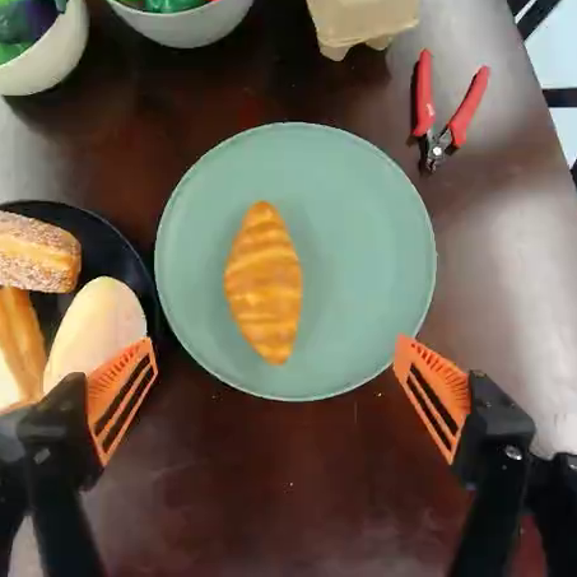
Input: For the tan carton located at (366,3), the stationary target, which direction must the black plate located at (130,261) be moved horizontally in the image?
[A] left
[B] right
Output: B
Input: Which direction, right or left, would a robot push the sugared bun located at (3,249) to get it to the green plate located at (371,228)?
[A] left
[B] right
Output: B
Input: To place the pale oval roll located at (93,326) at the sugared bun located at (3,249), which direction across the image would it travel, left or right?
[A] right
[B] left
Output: B
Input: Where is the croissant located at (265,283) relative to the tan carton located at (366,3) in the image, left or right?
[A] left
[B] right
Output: A
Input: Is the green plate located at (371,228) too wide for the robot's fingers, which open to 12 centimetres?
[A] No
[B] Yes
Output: B
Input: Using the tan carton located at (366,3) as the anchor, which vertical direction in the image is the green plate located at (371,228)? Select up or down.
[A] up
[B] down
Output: B
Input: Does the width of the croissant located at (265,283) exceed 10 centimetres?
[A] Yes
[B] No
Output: B
